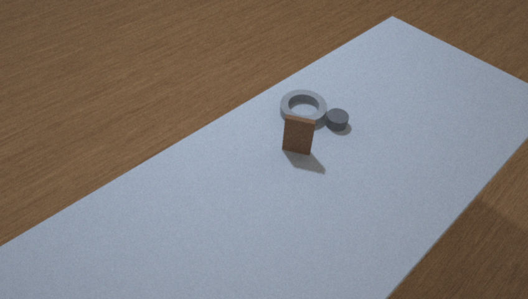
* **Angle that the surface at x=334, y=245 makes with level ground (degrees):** 0
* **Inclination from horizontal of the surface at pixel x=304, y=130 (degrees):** 90
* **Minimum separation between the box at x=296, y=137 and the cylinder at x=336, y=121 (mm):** 88
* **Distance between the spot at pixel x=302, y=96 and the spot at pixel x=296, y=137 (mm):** 177
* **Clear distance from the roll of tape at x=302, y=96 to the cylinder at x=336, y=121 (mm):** 5
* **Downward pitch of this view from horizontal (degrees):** 48
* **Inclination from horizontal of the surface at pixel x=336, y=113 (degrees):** 0
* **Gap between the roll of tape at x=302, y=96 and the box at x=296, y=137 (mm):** 66
